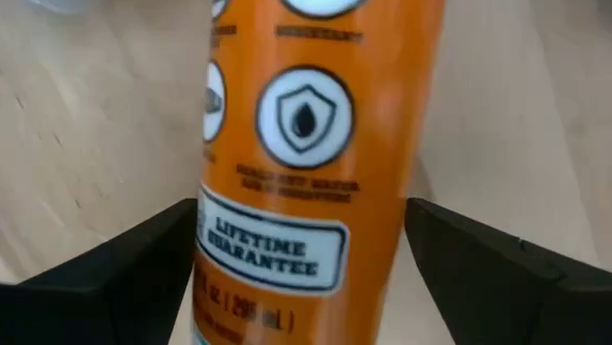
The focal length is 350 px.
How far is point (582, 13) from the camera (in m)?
0.11
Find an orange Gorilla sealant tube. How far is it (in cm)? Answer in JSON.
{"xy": [326, 29], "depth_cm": 5.7}
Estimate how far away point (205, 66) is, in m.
0.10
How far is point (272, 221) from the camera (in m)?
0.07
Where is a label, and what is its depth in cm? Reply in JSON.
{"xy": [282, 252], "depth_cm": 6.5}
